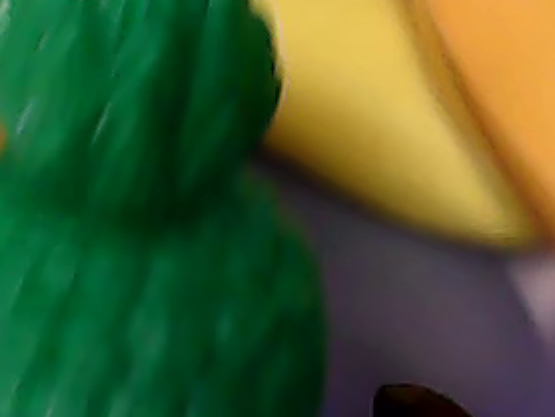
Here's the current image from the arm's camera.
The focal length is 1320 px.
- Quick one: the surface at (x=34, y=390) or the surface at (x=408, y=64), which is farther out from the camera?
= surface at (x=408, y=64)
- What's the range from the camera to the green pineapple at (x=112, y=304) in inches? No need to be exact.
= 4
- How far back from the lens is the surface at (x=130, y=360) in inches? No need to be exact.
= 4
- Less than 3 inches between the lens and the surface at (x=12, y=210)?
= no
- How far into the scene is the surface at (x=50, y=332), counting from the camera in inches? No need to be exact.
= 4
- How far is the surface at (x=66, y=268) from where the picture was taken in inches? No need to be exact.
= 4
- I'd like the distance from the camera to the surface at (x=216, y=370). In inches, please. No need to be exact.
= 5
